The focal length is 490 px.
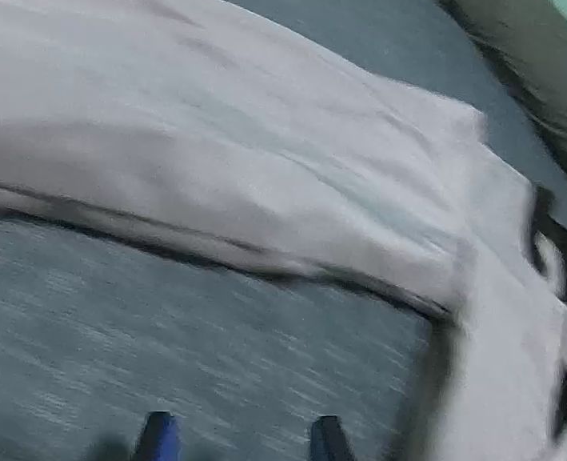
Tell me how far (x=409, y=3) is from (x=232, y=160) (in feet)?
1.836

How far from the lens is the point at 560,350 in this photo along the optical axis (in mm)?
416

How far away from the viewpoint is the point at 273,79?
249 millimetres

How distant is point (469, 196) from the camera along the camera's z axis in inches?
14.19

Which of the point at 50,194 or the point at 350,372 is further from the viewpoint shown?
the point at 350,372

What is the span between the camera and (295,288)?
0.755 feet

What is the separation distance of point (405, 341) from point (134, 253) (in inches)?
6.31

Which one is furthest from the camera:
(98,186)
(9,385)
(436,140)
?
(436,140)

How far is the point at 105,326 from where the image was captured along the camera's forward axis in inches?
6.27

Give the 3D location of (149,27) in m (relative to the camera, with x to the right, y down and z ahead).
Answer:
(-0.061, -0.098, 0.214)

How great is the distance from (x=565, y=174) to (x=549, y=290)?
0.657m

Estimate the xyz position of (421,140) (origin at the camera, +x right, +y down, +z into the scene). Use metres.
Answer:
(0.094, -0.063, 0.326)

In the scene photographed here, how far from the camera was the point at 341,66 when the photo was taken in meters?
0.300

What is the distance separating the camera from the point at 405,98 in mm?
331

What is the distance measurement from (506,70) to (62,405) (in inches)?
36.62

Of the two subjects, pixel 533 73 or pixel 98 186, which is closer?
pixel 98 186

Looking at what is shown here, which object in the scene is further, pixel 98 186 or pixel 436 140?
pixel 436 140

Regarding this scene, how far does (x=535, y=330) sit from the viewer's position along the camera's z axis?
0.382m

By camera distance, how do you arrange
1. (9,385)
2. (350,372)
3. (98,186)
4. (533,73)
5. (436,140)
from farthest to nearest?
1. (533,73)
2. (436,140)
3. (350,372)
4. (98,186)
5. (9,385)

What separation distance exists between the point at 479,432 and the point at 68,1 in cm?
31.7

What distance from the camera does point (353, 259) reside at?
232 mm

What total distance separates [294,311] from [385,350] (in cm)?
6.2

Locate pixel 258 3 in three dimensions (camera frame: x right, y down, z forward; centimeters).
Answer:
(-1.5, -16.8, 33.7)
